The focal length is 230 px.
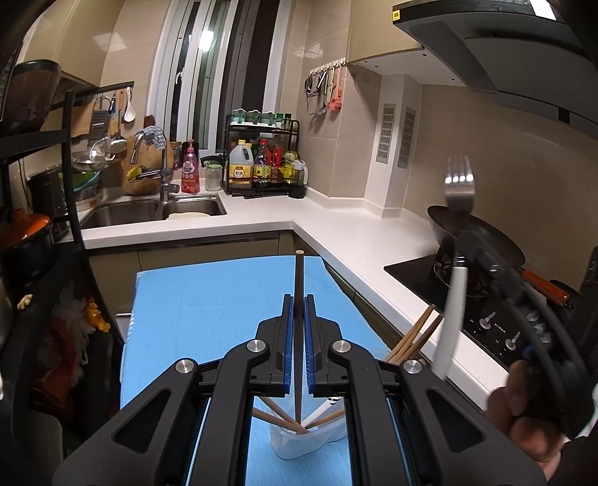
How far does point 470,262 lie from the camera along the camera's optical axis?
0.13 metres

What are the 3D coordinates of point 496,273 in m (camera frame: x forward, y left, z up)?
(0.109, -0.129, -0.020)

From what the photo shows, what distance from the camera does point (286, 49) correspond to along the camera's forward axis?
3.417 ft

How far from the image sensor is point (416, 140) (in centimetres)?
93.3

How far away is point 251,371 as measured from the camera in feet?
0.22

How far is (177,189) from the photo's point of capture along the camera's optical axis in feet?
3.36

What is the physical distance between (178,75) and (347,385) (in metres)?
1.52

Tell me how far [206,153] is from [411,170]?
1135 mm

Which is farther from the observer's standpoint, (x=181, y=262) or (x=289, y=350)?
(x=181, y=262)

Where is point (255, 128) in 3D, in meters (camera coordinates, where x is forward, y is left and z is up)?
(1.083, 0.232, 0.601)

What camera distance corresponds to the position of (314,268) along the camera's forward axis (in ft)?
2.16

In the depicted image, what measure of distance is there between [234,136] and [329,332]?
48.76 inches

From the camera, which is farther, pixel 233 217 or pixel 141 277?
pixel 233 217

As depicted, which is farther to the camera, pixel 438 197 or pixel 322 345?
pixel 438 197

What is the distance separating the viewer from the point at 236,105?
116.2 cm

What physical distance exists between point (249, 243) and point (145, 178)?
624 mm

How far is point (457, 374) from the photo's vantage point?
0.988 feet

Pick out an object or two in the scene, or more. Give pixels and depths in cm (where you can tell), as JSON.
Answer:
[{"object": "white L-shaped counter", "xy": [336, 228], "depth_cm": 85.6}, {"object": "sink", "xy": [154, 208], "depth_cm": 96.0}, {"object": "condiment rack", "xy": [262, 161], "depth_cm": 113.8}, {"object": "hob", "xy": [430, 277], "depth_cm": 58.6}, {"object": "clear cup", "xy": [295, 447]}, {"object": "fork", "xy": [460, 183]}]
